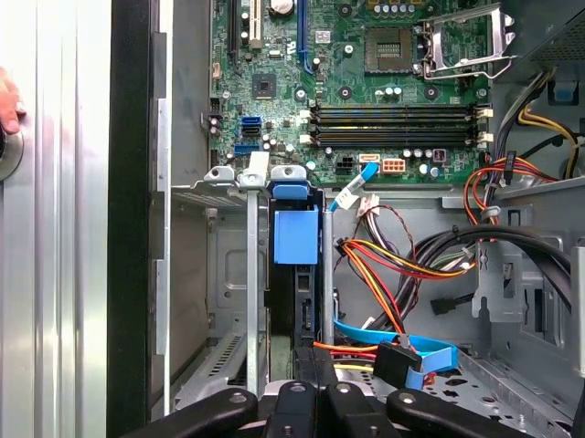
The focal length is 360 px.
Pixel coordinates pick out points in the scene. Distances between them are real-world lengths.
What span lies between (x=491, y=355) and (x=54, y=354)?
1.321ft

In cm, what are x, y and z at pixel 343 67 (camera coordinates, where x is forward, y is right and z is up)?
(32.0, 4.5, 13.9)

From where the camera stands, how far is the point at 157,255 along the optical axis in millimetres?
170

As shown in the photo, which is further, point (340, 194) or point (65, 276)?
point (65, 276)

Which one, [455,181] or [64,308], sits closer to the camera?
[455,181]

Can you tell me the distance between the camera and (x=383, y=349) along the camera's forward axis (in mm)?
140

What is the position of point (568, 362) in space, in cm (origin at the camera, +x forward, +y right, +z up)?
(22.3, 17.2, -8.7)

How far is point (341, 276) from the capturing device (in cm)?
32.8

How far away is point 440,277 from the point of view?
0.256m

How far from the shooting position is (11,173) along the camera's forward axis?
13.56 inches

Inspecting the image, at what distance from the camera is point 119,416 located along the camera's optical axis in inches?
6.39

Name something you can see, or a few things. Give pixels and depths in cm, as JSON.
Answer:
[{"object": "drive cage", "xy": [239, 274], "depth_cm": 33.4}, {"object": "disk", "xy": [296, 237], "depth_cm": 17.7}]

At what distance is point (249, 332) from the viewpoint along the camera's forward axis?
0.592 feet

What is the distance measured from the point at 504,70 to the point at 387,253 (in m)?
0.190

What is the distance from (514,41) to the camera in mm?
288

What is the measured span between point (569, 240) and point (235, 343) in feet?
0.801

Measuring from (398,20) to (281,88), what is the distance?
12.0cm

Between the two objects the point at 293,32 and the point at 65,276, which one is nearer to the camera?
the point at 293,32
